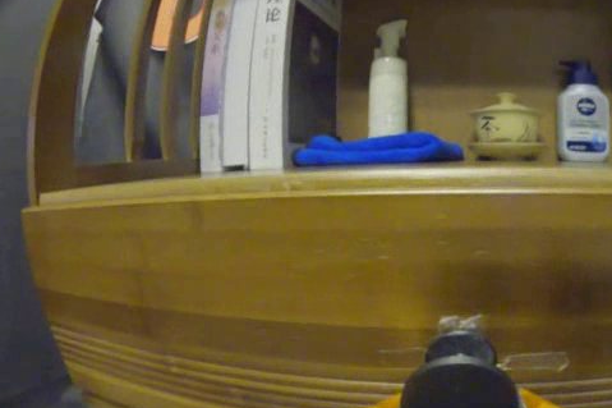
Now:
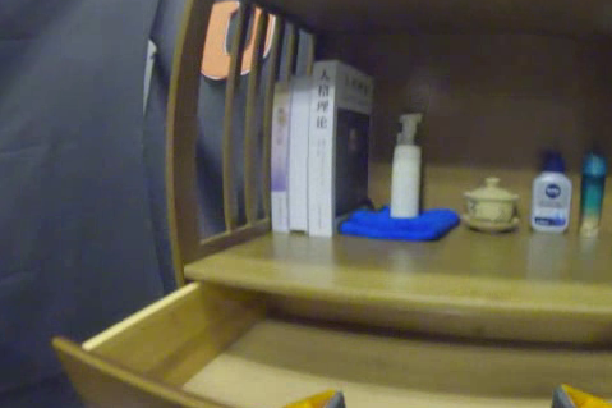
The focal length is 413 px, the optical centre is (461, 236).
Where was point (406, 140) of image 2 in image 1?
[387, 53]
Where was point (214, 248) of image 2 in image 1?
[98, 178]
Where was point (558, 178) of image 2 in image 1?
[591, 91]
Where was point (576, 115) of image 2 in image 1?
[599, 26]
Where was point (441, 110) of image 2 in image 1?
[430, 27]
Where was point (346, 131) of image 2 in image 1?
[306, 36]
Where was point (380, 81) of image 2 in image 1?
out of view
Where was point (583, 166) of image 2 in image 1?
out of view
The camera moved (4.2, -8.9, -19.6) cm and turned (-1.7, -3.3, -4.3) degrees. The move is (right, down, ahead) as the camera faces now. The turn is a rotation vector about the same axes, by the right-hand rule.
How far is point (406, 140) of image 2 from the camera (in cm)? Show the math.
In image 1: (387, 53)
Lens distortion: too large to triangulate
Depth by eye ≈ 62.9 cm
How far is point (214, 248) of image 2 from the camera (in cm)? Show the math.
In image 1: (98, 178)
Lens distortion: too large to triangulate
Depth by eye ≈ 42.0 cm
